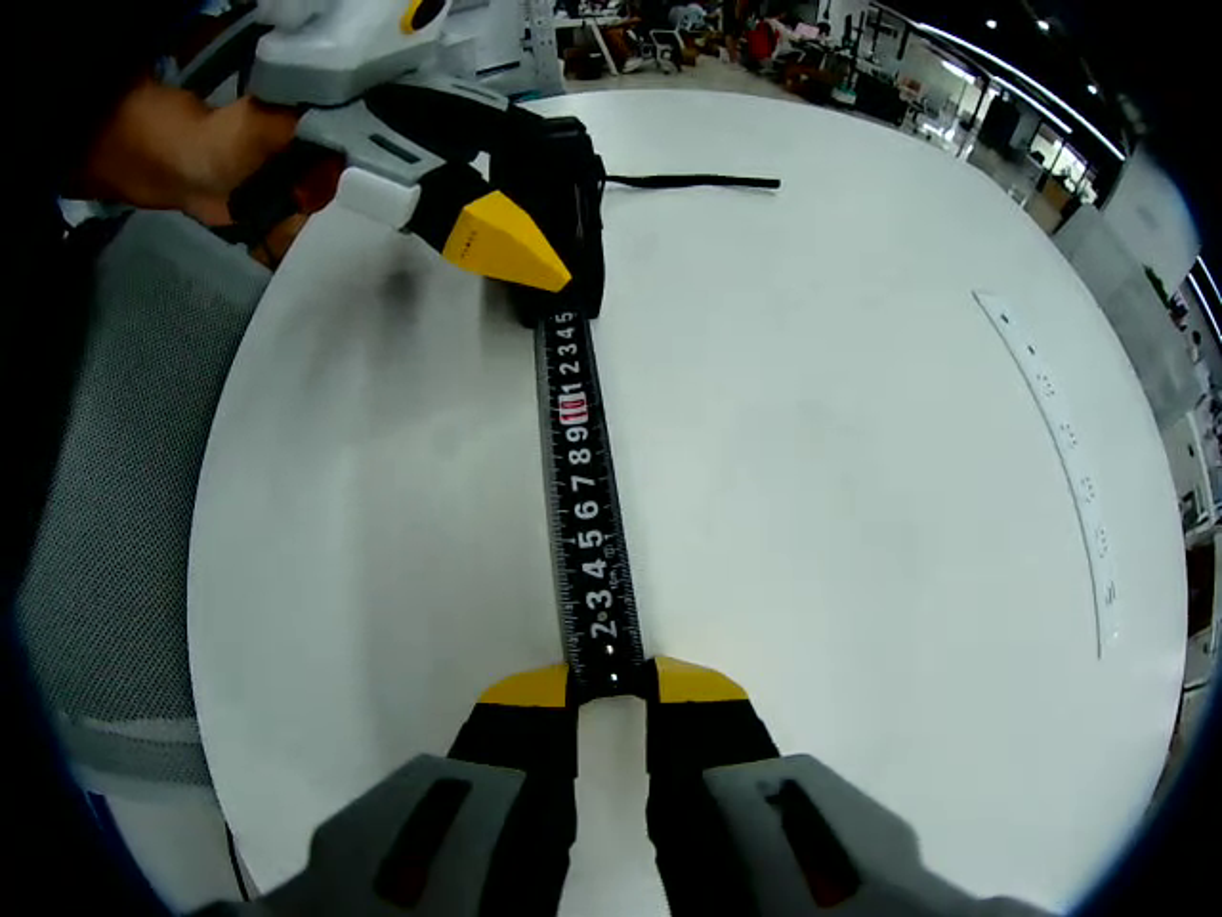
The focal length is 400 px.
### The blade at x=577, y=495 — depth?
about 13.0 cm

### Does the blade at x=577, y=495 stretch wider than 5.4 cm?
no

